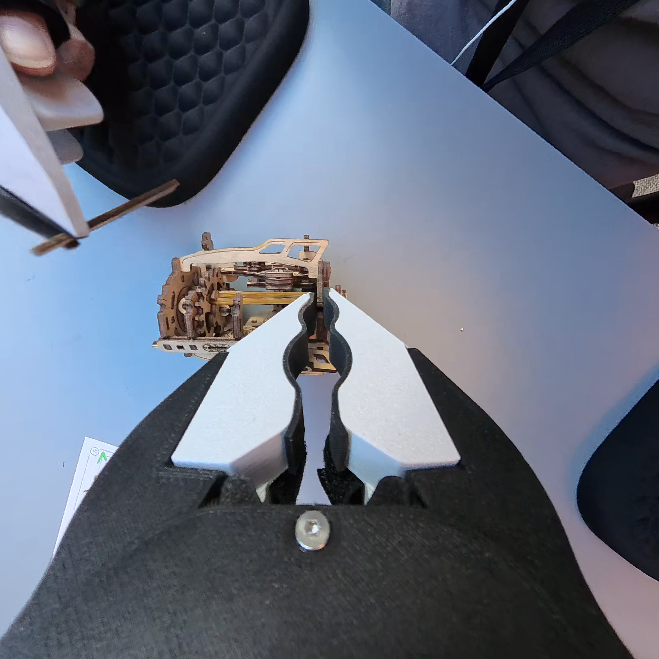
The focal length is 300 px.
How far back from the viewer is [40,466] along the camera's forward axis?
0.224 meters

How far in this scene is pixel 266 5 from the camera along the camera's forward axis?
0.562 ft

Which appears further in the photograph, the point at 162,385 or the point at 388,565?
the point at 162,385

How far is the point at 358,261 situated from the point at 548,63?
6.73 inches

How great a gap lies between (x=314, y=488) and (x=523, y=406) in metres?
0.165

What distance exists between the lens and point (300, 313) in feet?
0.377

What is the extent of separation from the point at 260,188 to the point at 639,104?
0.230m

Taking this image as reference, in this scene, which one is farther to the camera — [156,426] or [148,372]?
[148,372]

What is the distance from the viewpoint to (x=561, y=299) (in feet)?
0.703

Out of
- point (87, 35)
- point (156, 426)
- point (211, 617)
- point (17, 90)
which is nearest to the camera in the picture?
point (211, 617)

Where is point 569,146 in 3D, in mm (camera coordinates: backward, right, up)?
(-232, 185, 142)

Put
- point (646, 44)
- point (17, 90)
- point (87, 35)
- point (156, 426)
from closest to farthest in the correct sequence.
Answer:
point (156, 426) → point (17, 90) → point (646, 44) → point (87, 35)

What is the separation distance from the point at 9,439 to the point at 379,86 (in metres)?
0.366

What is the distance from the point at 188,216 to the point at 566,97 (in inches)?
10.68

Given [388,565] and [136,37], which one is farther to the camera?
[136,37]

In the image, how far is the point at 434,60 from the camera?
7.63 inches

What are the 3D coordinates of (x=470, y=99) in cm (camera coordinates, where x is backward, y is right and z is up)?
(-19.7, 9.3, 15.3)

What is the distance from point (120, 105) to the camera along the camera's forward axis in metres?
0.178

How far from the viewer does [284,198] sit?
204mm

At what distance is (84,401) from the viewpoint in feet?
0.716

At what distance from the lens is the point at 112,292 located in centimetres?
20.9

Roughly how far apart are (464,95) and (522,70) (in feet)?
0.106

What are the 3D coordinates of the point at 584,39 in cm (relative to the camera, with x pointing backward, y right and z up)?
(-16.4, 14.0, 16.0)
